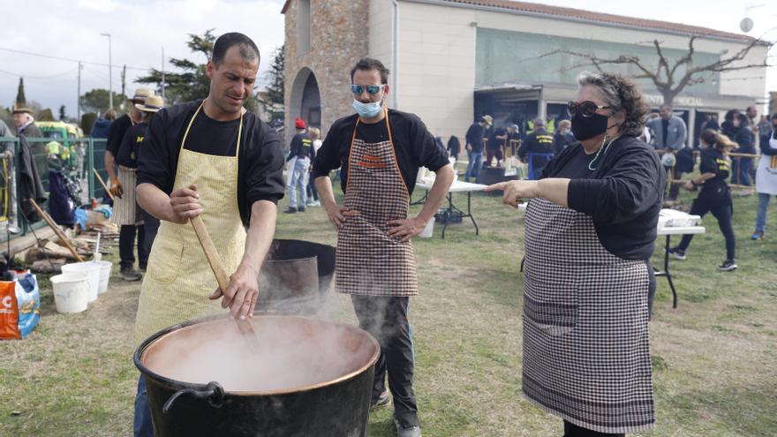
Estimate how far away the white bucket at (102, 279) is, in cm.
548.8
